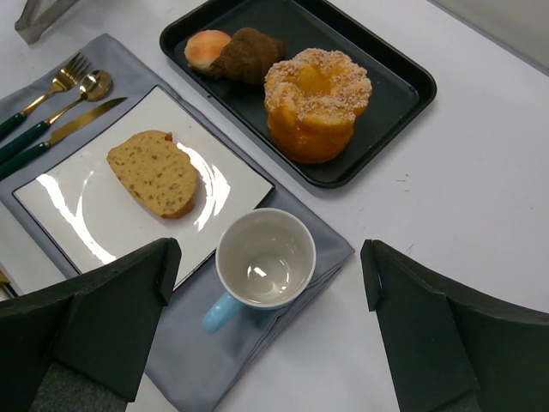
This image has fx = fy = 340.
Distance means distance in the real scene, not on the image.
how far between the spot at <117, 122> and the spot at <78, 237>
15.0cm

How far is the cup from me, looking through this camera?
35.7cm

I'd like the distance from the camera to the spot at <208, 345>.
33.5cm

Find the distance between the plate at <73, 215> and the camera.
37.7cm

